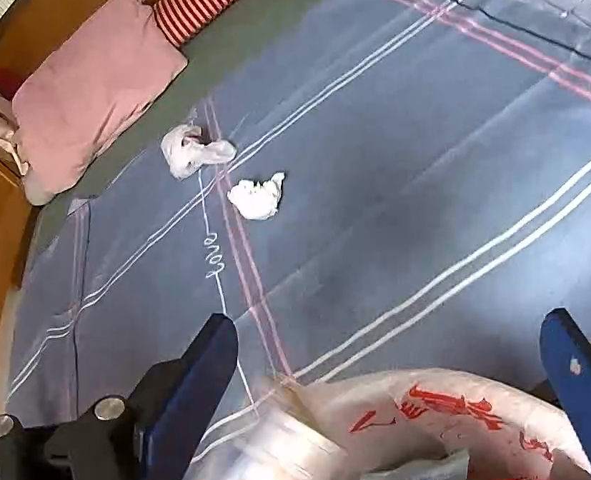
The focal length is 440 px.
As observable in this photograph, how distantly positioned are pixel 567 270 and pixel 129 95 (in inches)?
38.05

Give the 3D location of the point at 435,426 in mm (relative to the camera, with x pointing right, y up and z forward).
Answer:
(79, -115, 240)

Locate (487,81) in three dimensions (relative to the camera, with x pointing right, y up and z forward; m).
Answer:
(0.174, 0.147, 0.359)

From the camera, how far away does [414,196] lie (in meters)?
0.345

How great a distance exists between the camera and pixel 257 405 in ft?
1.099

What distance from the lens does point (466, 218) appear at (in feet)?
0.999

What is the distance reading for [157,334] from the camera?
18.33 inches

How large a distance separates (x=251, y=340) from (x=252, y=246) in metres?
0.104

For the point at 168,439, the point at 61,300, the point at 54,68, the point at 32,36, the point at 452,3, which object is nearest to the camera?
the point at 168,439

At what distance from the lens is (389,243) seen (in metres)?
0.337

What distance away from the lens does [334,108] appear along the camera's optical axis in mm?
485

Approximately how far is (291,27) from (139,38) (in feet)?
1.711

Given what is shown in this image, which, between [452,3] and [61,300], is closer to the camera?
[452,3]

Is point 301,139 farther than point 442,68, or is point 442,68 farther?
point 301,139

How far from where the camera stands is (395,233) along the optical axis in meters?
0.337

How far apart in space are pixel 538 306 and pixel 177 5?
3.789 feet

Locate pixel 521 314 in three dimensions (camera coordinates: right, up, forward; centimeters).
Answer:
(14.6, -5.2, 26.0)

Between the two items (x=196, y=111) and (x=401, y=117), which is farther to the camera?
(x=196, y=111)

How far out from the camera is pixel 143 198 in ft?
2.223

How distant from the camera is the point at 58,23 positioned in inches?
50.06

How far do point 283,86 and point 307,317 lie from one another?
1.205 ft

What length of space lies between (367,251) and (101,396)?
1.238ft

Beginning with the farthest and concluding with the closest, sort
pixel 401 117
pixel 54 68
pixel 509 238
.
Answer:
pixel 54 68 > pixel 401 117 > pixel 509 238
